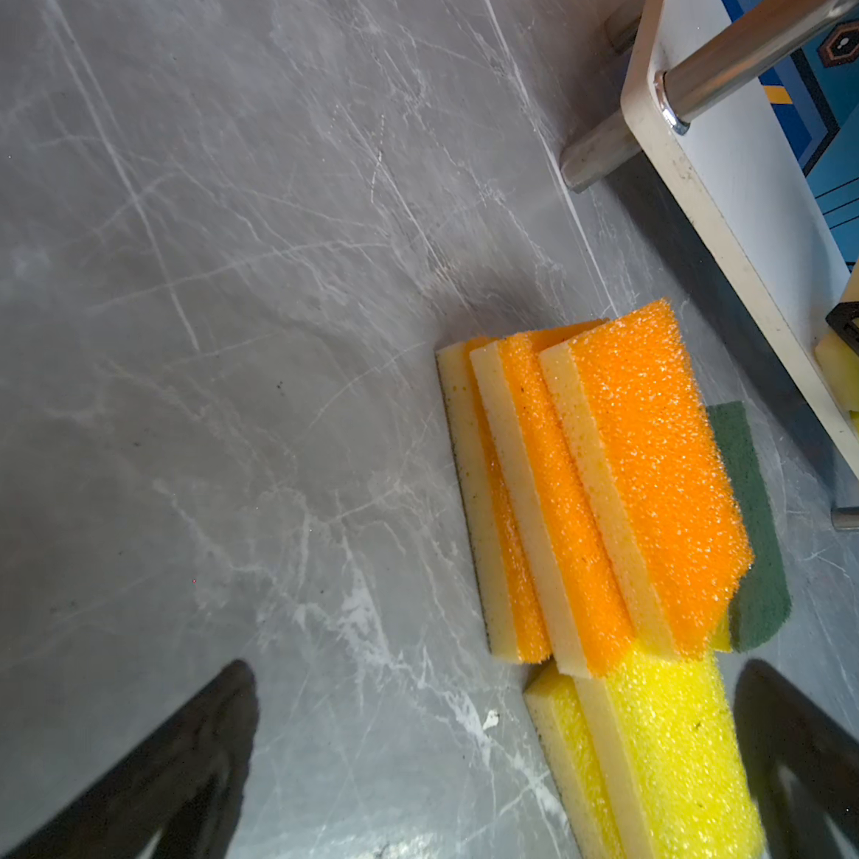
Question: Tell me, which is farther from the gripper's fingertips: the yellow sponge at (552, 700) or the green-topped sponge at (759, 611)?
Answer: green-topped sponge

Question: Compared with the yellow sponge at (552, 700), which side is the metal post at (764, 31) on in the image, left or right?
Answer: right

